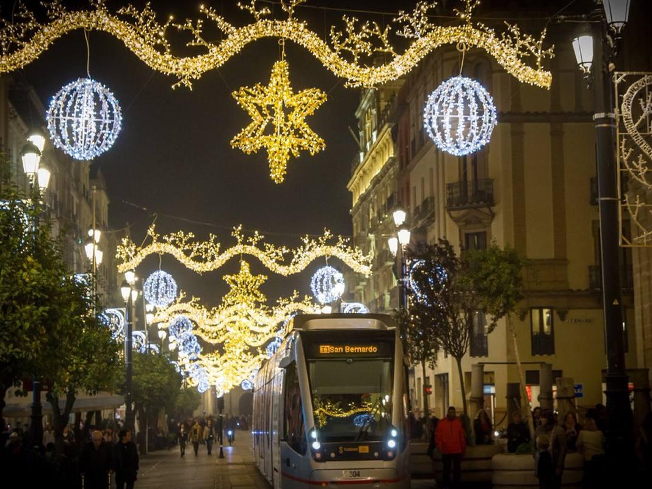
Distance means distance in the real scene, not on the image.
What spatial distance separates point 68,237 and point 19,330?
47.7 metres

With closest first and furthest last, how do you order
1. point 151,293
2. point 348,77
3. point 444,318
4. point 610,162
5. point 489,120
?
point 610,162 < point 348,77 < point 489,120 < point 444,318 < point 151,293

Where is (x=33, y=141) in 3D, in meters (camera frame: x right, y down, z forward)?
(-5.88, -2.07, 21.44)

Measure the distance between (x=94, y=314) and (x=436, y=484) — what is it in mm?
10328

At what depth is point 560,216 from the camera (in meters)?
45.6

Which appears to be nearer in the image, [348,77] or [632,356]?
[348,77]

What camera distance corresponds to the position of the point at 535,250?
45665 mm

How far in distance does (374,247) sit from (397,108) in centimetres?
1511

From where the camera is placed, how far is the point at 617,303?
1360 centimetres

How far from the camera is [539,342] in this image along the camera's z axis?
4564 centimetres

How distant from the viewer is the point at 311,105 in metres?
18.5

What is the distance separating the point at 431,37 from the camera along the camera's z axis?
1876cm

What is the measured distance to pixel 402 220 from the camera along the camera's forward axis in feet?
94.2

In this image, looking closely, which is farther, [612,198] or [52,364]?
[52,364]

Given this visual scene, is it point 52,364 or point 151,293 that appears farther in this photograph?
point 151,293

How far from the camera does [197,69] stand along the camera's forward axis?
59.8 feet

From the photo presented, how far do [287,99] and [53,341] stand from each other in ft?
22.7

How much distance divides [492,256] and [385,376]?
30.5 ft

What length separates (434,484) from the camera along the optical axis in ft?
83.7

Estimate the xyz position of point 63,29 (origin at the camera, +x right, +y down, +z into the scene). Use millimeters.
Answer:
(-4316, -3529, 17549)

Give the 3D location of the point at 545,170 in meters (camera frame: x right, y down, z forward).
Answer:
(9.33, -3.14, 45.89)

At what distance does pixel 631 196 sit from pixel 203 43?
1567 cm

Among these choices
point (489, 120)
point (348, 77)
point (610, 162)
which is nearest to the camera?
point (610, 162)
